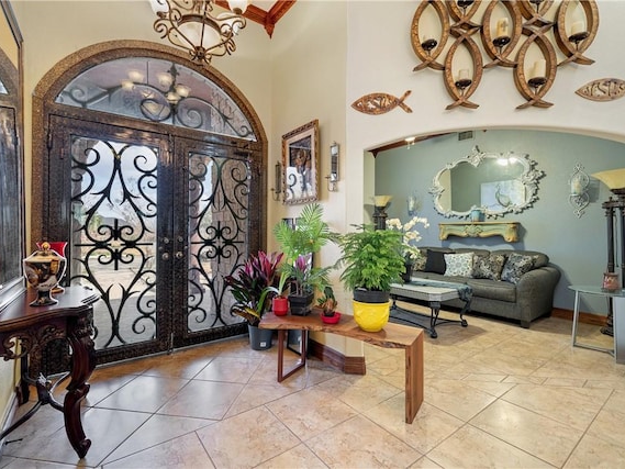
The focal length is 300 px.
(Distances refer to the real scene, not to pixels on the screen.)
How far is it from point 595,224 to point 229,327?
5.20 m

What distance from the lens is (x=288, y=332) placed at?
327 centimetres

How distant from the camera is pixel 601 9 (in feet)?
7.80

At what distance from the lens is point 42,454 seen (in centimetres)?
169

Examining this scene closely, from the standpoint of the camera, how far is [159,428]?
1.90 metres

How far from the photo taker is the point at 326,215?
2.93 meters

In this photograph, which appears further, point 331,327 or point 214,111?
point 214,111

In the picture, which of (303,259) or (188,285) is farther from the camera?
(188,285)

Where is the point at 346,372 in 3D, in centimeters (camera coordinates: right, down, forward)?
(30, 123, 268)

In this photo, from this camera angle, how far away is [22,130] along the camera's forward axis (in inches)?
87.7

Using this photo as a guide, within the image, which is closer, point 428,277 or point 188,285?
point 188,285

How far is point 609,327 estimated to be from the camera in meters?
3.72

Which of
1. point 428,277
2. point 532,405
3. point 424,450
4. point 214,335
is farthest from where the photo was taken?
point 428,277

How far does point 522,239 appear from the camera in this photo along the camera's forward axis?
195 inches

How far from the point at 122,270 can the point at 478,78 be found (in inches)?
142

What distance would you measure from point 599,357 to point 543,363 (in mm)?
640

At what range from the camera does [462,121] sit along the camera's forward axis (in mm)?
2548

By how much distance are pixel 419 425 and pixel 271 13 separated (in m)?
4.36

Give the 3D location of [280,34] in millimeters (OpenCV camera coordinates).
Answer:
(-387, -2409, 3600)

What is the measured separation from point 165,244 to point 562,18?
13.1 ft

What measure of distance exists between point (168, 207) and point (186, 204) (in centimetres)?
17

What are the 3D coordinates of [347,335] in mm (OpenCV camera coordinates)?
(255, 737, 2191)

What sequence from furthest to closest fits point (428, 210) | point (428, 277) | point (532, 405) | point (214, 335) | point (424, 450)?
1. point (428, 210)
2. point (428, 277)
3. point (214, 335)
4. point (532, 405)
5. point (424, 450)
